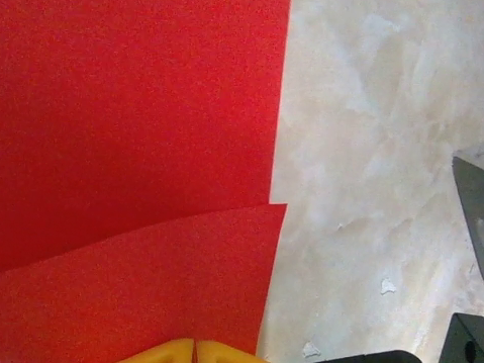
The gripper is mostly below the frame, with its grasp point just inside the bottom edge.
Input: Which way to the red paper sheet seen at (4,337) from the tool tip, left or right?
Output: left
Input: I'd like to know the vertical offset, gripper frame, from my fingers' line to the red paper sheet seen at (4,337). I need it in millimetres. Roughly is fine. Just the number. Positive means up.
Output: 24
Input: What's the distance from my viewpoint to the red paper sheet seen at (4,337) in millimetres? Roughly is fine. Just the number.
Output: 67
